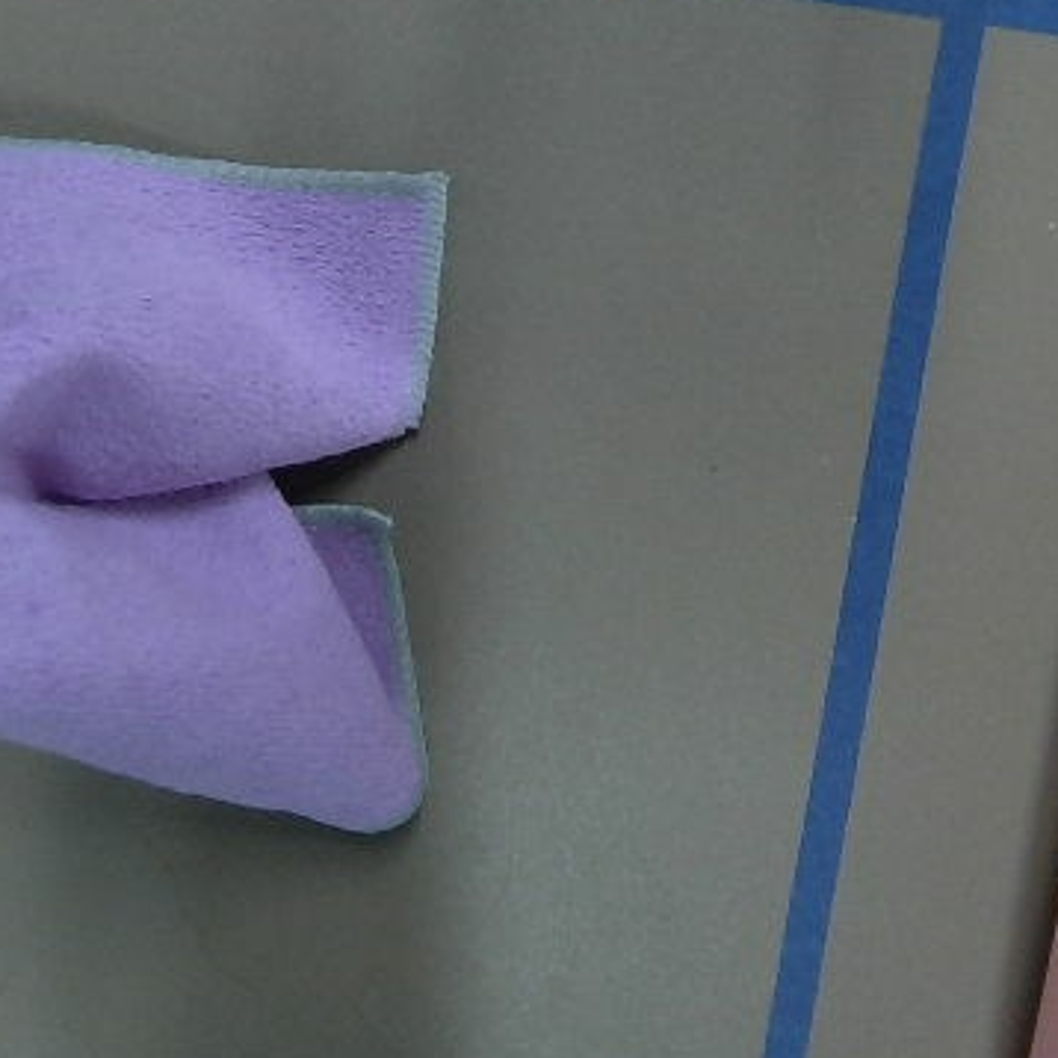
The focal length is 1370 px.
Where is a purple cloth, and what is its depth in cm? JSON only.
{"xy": [99, 335], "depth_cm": 26.2}
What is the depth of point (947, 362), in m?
0.326
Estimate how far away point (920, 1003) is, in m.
0.332
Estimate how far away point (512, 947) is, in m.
0.337
